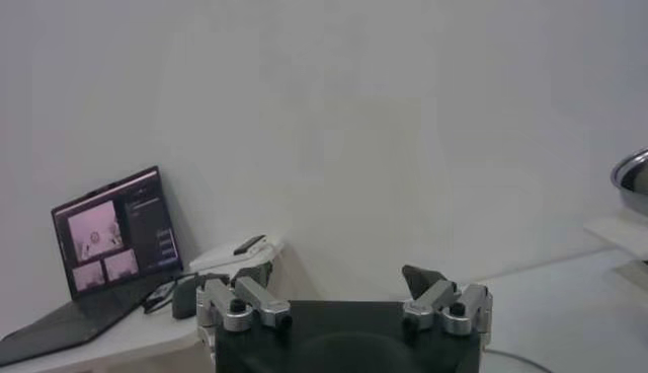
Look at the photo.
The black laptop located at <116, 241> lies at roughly 82 cm from the camera.
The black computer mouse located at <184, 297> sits 48 cm from the camera.
